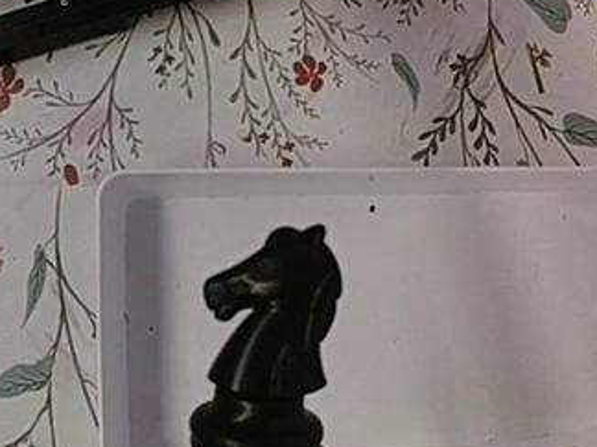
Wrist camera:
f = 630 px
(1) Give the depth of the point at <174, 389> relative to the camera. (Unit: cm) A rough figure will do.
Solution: 22
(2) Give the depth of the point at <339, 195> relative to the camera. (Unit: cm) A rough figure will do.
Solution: 23
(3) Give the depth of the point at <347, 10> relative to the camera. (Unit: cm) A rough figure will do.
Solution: 24
